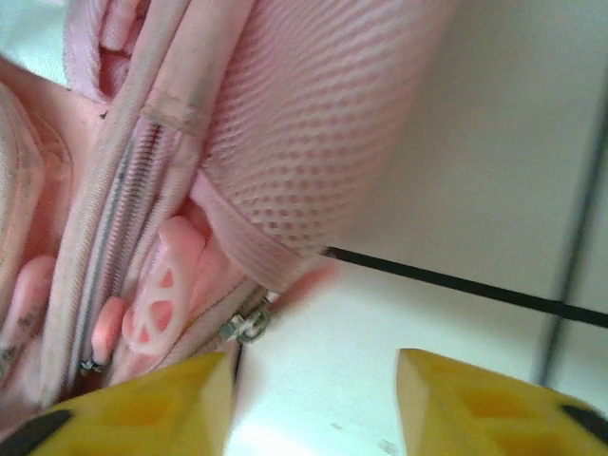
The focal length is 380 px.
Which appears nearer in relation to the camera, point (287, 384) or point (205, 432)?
point (205, 432)

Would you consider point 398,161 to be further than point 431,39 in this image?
Yes

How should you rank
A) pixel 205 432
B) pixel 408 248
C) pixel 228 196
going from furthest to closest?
pixel 408 248 → pixel 228 196 → pixel 205 432

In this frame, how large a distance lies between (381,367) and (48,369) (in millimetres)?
108

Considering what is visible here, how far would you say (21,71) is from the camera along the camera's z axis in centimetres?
11.9

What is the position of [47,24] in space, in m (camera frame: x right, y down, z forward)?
(-0.073, -0.059, 0.106)

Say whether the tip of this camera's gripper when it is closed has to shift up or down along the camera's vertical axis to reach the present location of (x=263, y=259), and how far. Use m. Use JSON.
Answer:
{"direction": "up", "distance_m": 0.028}

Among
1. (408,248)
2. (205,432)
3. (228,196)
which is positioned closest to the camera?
(205,432)

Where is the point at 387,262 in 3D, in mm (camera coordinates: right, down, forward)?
(28, 10, 124)

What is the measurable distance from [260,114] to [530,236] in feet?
0.274

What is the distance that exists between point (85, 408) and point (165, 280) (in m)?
0.039

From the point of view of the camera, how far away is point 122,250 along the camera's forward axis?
0.110 m

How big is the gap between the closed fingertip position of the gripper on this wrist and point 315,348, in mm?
41

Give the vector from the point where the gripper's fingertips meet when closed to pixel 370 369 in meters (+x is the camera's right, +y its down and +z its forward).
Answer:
(0.021, 0.012, 0.032)

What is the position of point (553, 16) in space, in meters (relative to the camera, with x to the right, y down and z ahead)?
(0.072, -0.062, 0.107)

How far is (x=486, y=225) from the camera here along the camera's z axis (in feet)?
0.370

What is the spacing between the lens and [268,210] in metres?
0.088

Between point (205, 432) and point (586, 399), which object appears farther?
point (586, 399)

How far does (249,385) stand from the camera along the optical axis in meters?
0.144

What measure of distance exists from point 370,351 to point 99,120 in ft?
0.365

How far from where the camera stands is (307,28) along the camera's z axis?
8.6 cm

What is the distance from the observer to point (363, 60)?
0.257 feet

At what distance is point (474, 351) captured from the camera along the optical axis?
0.113 metres

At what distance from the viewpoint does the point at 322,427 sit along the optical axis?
0.132 m

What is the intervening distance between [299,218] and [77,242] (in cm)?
6.8

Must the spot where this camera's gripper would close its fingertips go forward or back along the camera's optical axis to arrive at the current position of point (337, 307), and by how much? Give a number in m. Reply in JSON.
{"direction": "forward", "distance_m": 0.038}

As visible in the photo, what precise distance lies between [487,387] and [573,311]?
2.09 inches
